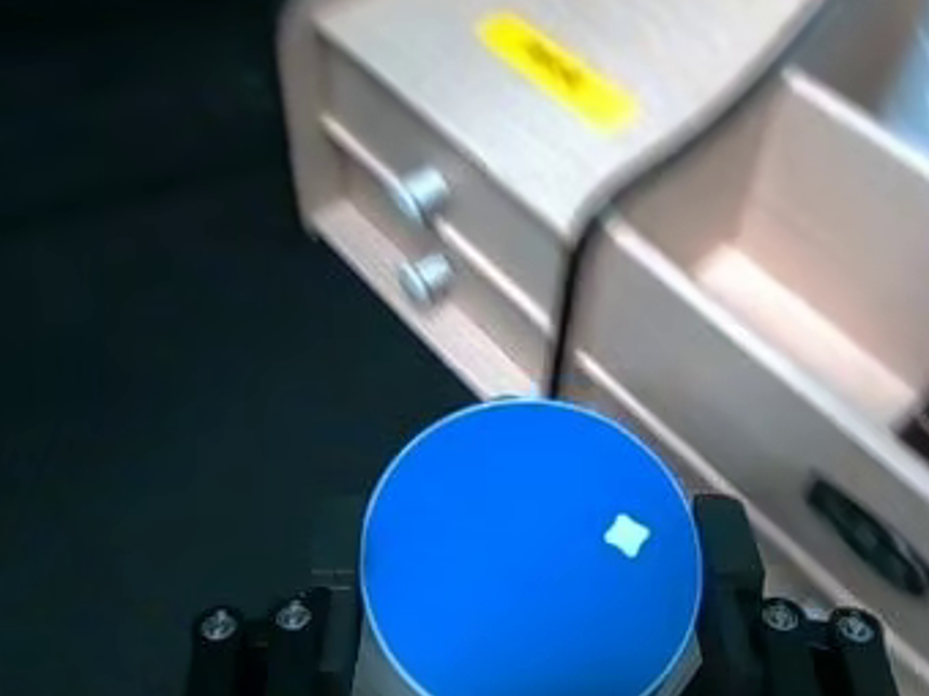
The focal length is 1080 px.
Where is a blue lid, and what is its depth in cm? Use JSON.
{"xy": [531, 560], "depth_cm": 14.5}
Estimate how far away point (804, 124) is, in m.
0.251
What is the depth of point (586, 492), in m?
0.151
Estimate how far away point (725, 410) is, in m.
0.231
